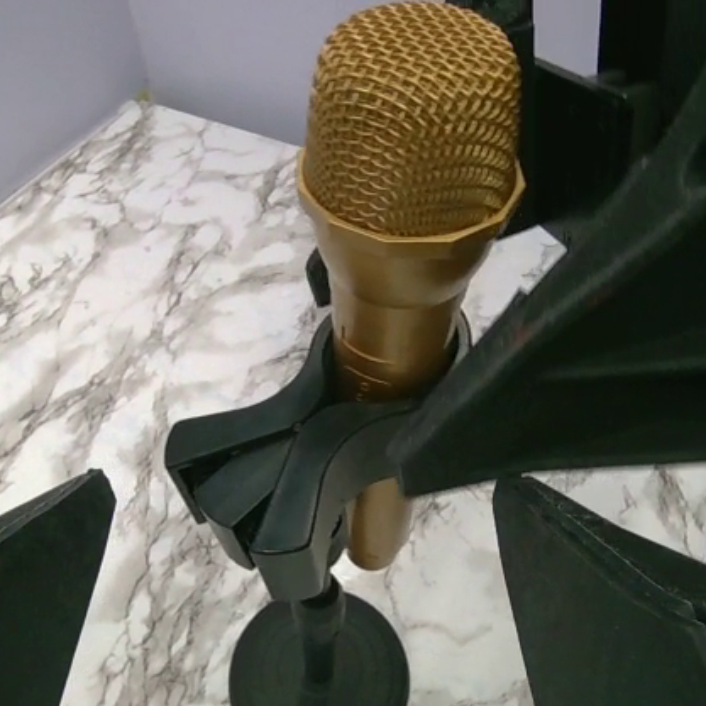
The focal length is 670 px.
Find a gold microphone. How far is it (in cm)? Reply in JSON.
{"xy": [410, 183], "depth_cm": 12.8}
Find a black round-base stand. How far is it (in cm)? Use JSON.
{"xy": [320, 666], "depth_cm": 36.6}
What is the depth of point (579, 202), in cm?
19.0
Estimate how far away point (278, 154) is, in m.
0.738
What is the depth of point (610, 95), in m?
0.162
